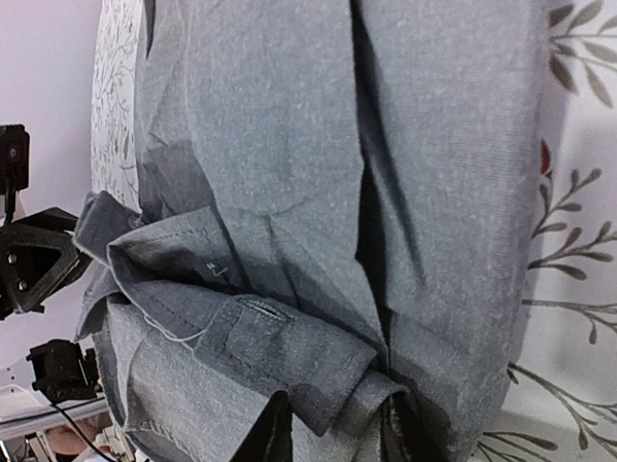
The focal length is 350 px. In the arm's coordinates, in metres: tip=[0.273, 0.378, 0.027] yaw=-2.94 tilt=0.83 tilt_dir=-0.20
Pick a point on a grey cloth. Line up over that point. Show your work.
Grey cloth: pixel (335, 131)
Going straight down, the gripper lands at: (336, 403)
Gap right in the image: about 0.003 m
Gap up in the image: about 0.076 m
Image right, in the arm's axes = (cos(yaw), sin(yaw)) = (cos(-2.94), sin(-2.94)) = (-0.980, -0.200)
Image up, in the arm's axes = (-sin(yaw), cos(yaw)) = (0.200, -0.980)
Move = gap right * image right + gap up * image up = 0.003 * (-0.980, -0.200) + 0.076 * (0.200, -0.980) = (0.012, -0.075) m
Target = tip + move = (0.273, 0.378) + (0.012, -0.075) = (0.285, 0.303) m
Distance to move = sqrt(0.012^2 + (-0.075)^2) = 0.076 m
Lined up before the move (within 0.02 m)? 0.076 >= 0.02, so no
